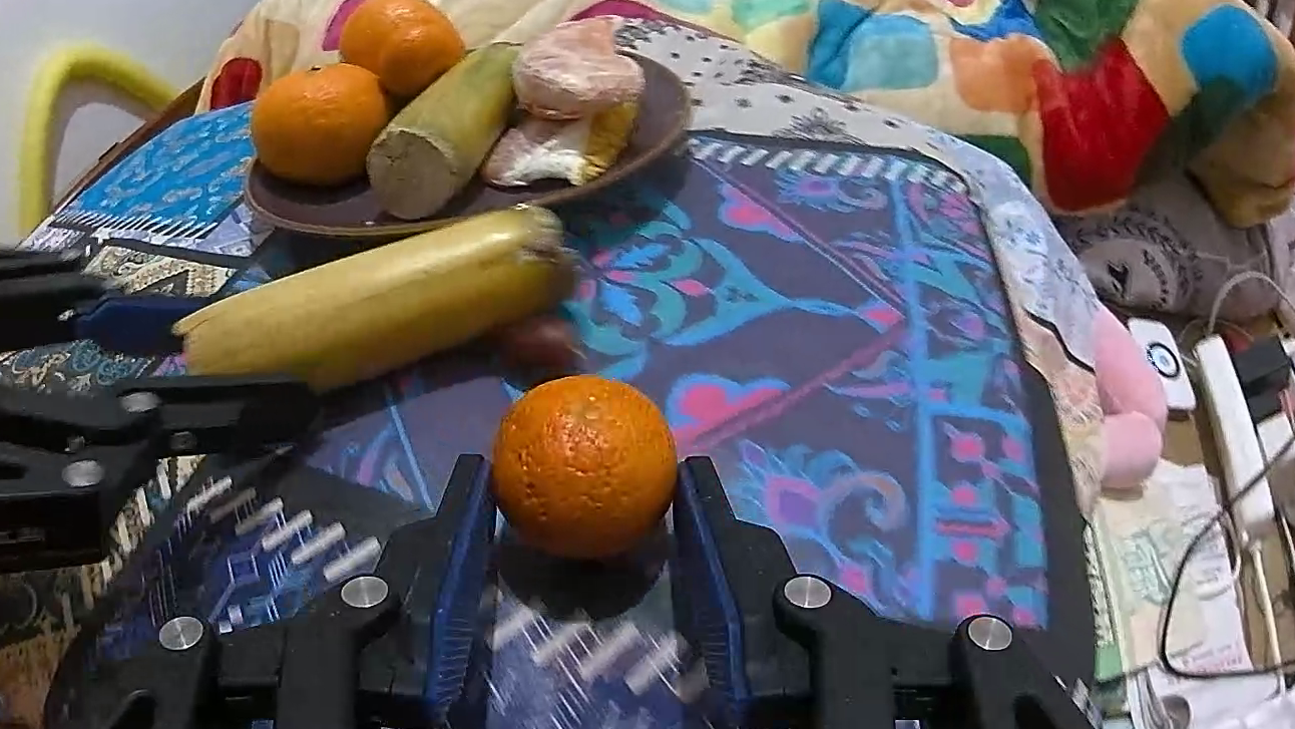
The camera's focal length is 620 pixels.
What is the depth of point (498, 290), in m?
0.160
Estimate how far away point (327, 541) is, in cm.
13.1
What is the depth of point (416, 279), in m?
0.156
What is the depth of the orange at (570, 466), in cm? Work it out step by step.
Physical size ≈ 3.5 cm
Opposite edges: (490, 460), (677, 474)
Size in the image = √((677 - 490)² + (474 - 460)²) = 188 px
Depth = focal length · physical size / size in the image = 620 · 3.5 / 188 = 11.5 cm
